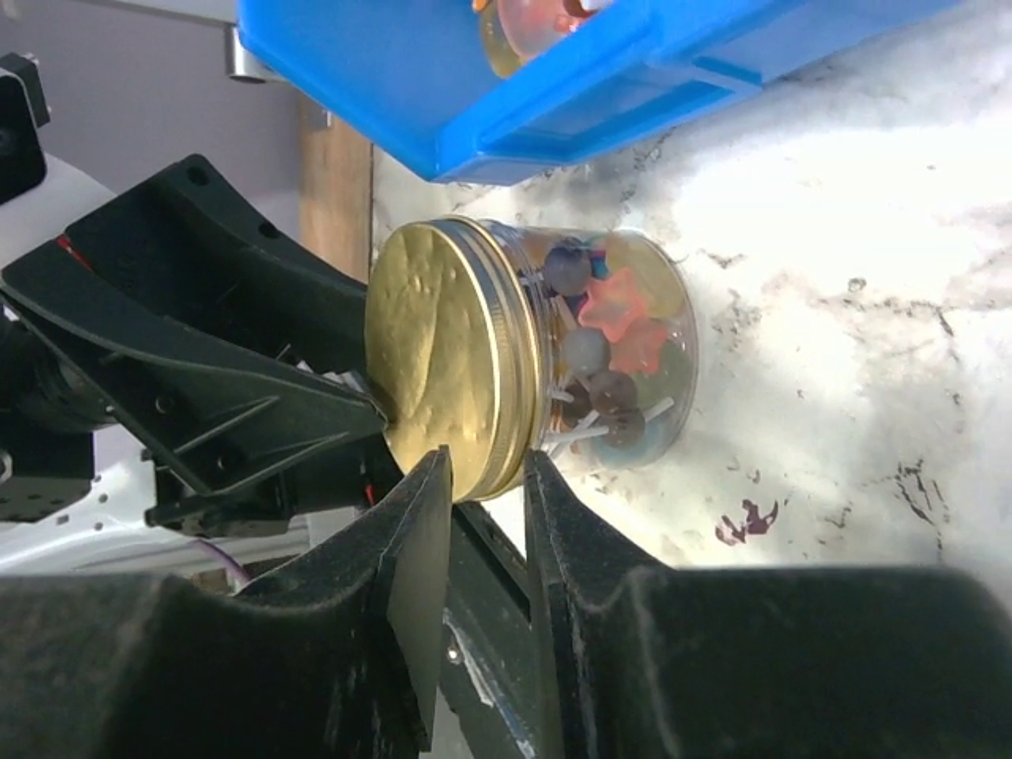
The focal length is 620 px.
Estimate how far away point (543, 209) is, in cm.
25.0
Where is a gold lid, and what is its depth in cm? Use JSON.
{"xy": [451, 359], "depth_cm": 16.8}
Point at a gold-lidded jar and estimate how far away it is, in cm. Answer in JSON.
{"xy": [494, 364], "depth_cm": 15.0}
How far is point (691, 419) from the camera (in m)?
0.187
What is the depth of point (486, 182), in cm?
21.3
